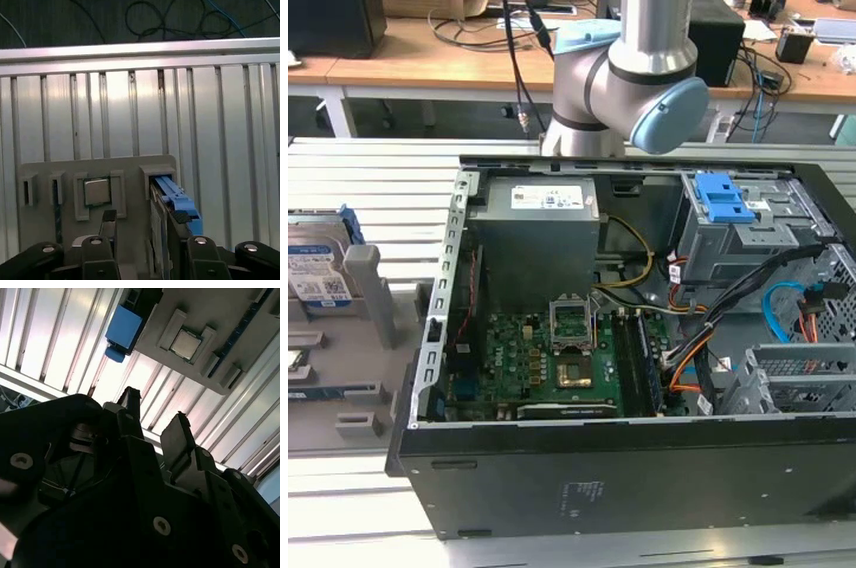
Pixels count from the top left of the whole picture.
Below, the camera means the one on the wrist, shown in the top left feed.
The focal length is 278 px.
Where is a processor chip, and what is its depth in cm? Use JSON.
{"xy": [94, 191], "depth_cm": 35.3}
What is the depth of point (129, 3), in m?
1.22
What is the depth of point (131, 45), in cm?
37.8
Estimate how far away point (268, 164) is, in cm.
38.3
